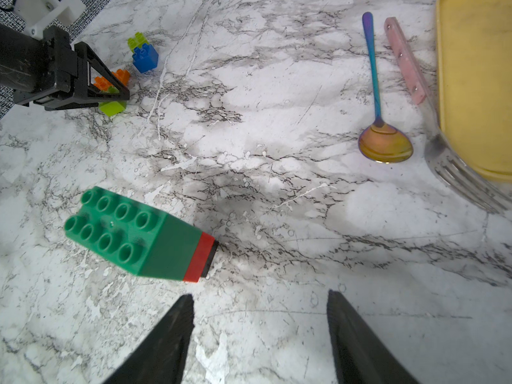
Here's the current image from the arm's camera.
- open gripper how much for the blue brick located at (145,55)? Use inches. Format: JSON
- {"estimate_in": 1.7}
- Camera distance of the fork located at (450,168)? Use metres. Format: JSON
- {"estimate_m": 0.163}
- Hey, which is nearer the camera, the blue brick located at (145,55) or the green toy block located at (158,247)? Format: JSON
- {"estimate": "green toy block"}
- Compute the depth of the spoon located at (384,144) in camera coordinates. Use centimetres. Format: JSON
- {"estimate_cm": 18.0}
